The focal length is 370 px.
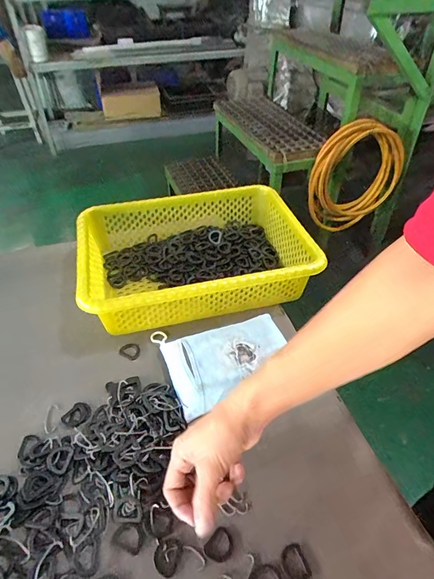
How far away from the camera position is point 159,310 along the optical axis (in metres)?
0.526

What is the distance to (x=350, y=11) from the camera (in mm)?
2060

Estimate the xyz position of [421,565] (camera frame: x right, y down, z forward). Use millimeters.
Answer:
(190, 255, 345)

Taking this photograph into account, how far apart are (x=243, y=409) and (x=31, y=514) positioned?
0.805ft

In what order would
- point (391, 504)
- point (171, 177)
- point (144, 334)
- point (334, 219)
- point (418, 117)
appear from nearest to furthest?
point (391, 504)
point (144, 334)
point (418, 117)
point (334, 219)
point (171, 177)

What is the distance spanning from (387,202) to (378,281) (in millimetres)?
1458

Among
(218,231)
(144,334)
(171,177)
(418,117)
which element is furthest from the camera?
(171,177)

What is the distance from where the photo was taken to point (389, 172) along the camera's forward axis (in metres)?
1.425

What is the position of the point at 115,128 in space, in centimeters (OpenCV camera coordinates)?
(-70.2, -111.6, 258.6)

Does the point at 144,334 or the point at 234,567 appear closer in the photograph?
the point at 234,567

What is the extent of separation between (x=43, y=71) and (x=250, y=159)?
1.334 m

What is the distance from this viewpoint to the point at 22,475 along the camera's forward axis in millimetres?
403

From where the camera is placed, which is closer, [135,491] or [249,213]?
[135,491]

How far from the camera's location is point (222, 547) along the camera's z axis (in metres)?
0.356

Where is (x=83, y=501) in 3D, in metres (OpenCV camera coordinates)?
(-0.137, 0.217, 0.383)

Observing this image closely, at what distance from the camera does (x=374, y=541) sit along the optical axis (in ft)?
1.175

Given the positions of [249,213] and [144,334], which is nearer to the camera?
[144,334]

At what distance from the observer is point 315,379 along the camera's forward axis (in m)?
0.324

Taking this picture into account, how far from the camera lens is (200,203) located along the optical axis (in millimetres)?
698

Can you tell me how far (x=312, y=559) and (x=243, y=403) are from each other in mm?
167

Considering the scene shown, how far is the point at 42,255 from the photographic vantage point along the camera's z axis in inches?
28.85

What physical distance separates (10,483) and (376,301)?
411 mm

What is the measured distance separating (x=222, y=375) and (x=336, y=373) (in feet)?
0.581
